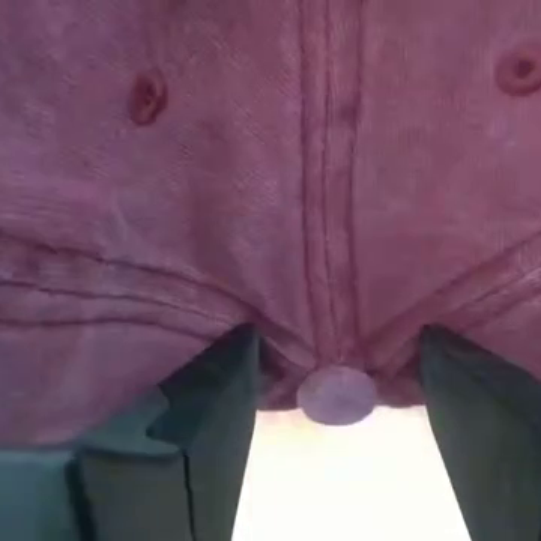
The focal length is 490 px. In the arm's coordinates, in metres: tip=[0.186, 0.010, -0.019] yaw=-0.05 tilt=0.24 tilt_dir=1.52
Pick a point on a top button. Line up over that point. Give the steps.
Top button: pixel (337, 394)
Going straight down, the gripper lands at: (344, 353)
Error right in the picture ~ -0.003 m
Error up in the picture ~ -0.009 m
Picture right, in the arm's axes = (cos(yaw), sin(yaw)) = (cos(-0.05), sin(-0.05)) = (0.999, -0.050)
Picture up, in the arm's axes = (-sin(yaw), cos(yaw)) = (0.050, 0.999)
Move = error right * picture right + error up * picture up = -0.003 * (0.999, -0.050) + (-0.009) * (0.050, 0.999) = (-0.003, -0.009) m
Goal = tip + move = (0.186, 0.010) + (-0.003, -0.009) = (0.183, 0.001) m
Distance to move = sqrt((-0.003)**2 + (-0.009)**2) = 0.009 m
Lined up before the move (within 0.02 m)? 0.009 < 0.02, so yes
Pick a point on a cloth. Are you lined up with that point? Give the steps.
Cloth: pixel (120, 293)
Going straight down, the gripper lands at: (344, 353)
Error right in the picture ~ -0.051 m
Error up in the picture ~ 0.014 m
Picture right, in the arm's axes = (cos(yaw), sin(yaw)) = (cos(-0.05), sin(-0.05)) = (0.999, -0.050)
Picture up, in the arm's axes = (-sin(yaw), cos(yaw)) = (0.050, 0.999)
Move = error right * picture right + error up * picture up = -0.051 * (0.999, -0.050) + 0.014 * (0.050, 0.999) = (-0.050, 0.017) m
Goal = tip + move = (0.186, 0.010) + (-0.050, 0.017) = (0.136, 0.027) m
Distance to move = sqrt((-0.050)**2 + 0.017**2) = 0.053 m
Lined up (within 0.02 m)? 0.053 >= 0.02, so no
